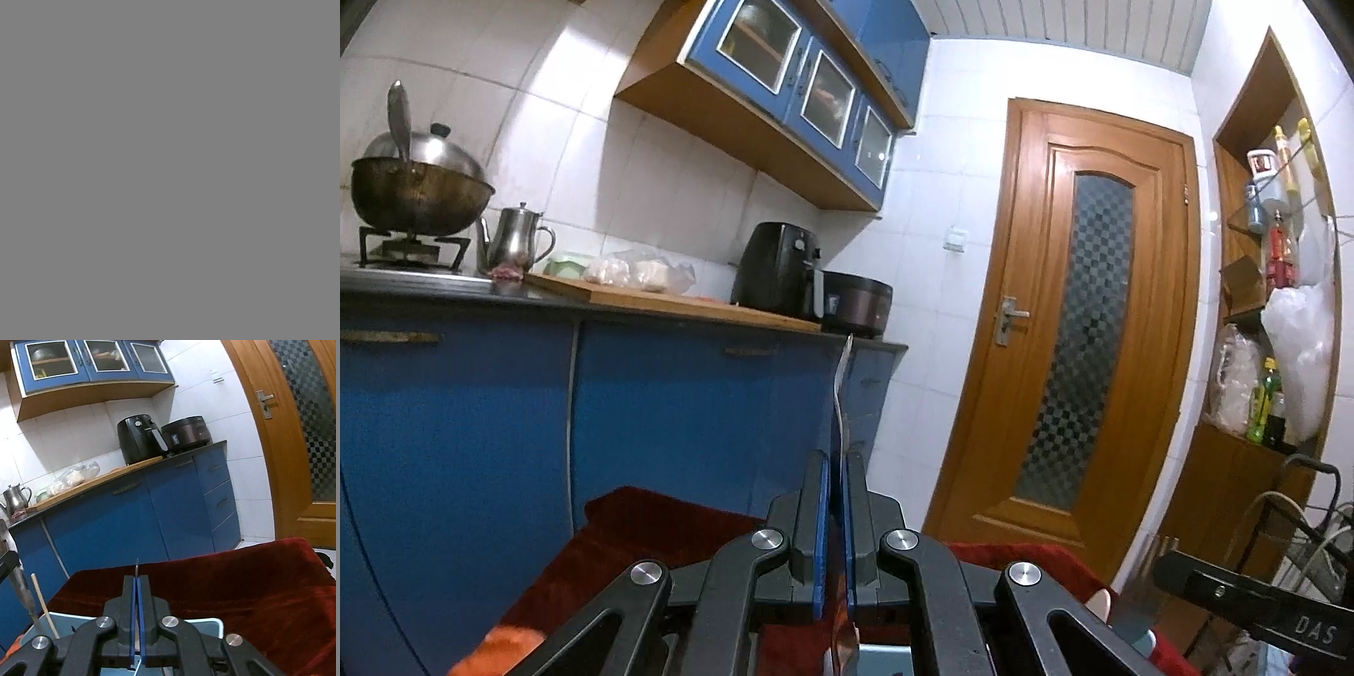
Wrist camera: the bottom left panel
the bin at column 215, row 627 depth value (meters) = 0.14
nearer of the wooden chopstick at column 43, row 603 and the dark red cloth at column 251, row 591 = wooden chopstick
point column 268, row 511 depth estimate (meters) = 1.36
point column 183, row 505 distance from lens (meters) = 1.08
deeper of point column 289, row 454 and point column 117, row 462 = point column 117, row 462
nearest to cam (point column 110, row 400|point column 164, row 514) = point column 164, row 514
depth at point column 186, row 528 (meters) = 1.10
